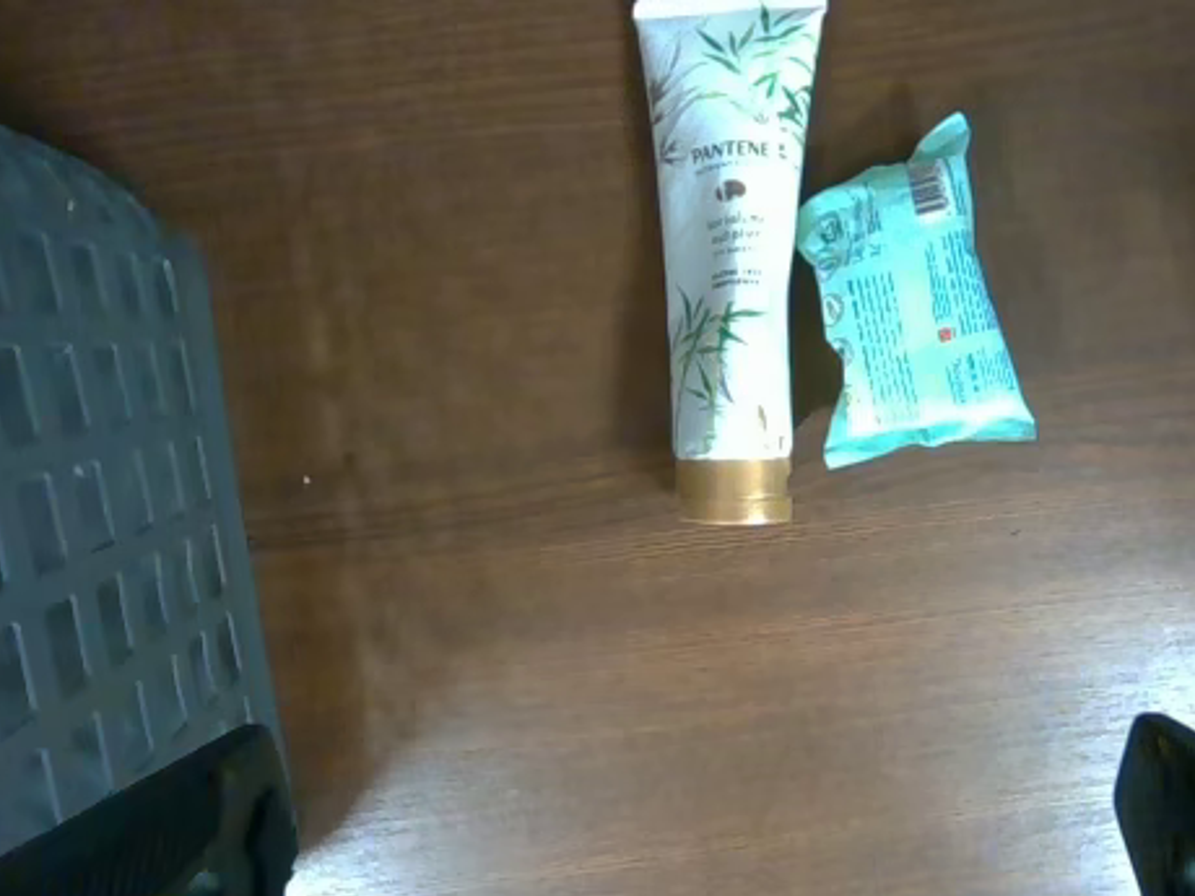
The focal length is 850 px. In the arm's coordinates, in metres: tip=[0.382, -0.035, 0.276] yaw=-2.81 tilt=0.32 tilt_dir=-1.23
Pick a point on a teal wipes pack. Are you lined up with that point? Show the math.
Teal wipes pack: pixel (928, 393)
Going straight down, the gripper lands at: (708, 474)
Gap right in the image ≈ 0.086 m
Gap up in the image ≈ 0.032 m
Image right, in the arm's axes = (cos(yaw), sin(yaw)) = (cos(-2.81), sin(-2.81)) = (-0.946, -0.326)
Image up, in the arm's axes = (-sin(yaw), cos(yaw)) = (0.326, -0.946)
Move = gap right × image right + gap up × image up = 0.086 × (-0.946, -0.326) + 0.032 × (0.326, -0.946) = (-0.071, -0.058) m
Goal = tip + move = (0.382, -0.035) + (-0.071, -0.058) = (0.311, -0.093) m
Length of the move = √((-0.071)² + (-0.058)²) = 0.092 m
Lined up (within 0.02 m)? 0.092 ≥ 0.02, so no
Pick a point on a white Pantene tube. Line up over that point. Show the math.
White Pantene tube: pixel (726, 48)
Going straight down, the gripper lands at: (708, 474)
Gap right in the image ≈ 0.004 m
Gap up in the image ≈ 0.165 m
Image right, in the arm's axes = (cos(yaw), sin(yaw)) = (cos(-2.81), sin(-2.81)) = (-0.946, -0.326)
Image up, in the arm's axes = (-sin(yaw), cos(yaw)) = (0.326, -0.946)
Move = gap right × image right + gap up × image up = 0.004 × (-0.946, -0.326) + 0.165 × (0.326, -0.946) = (0.050, -0.157) m
Goal = tip + move = (0.382, -0.035) + (0.050, -0.157) = (0.432, -0.192) m
Length of the move = √(0.050² + (-0.157)²) = 0.165 m
Lined up to begin with (within 0.02 m)? 0.165 ≥ 0.02, so no
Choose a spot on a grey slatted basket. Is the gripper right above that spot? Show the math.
Grey slatted basket: pixel (68, 632)
Going straight down, the gripper lands at: (708, 474)
Gap right in the image ≈ -0.185 m
Gap up in the image ≈ -0.037 m
Image right, in the arm's axes = (cos(yaw), sin(yaw)) = (cos(-2.81), sin(-2.81)) = (-0.946, -0.326)
Image up, in the arm's axes = (-sin(yaw), cos(yaw)) = (0.326, -0.946)
Move = gap right × image right + gap up × image up = -0.185 × (-0.946, -0.326) + (-0.037) × (0.326, -0.946) = (0.163, 0.095) m
Goal = tip + move = (0.382, -0.035) + (0.163, 0.095) = (0.545, 0.060) m
Length of the move = √(0.163² + 0.095²) = 0.189 m
Lined up (within 0.02 m)? 0.189 ≥ 0.02, so no
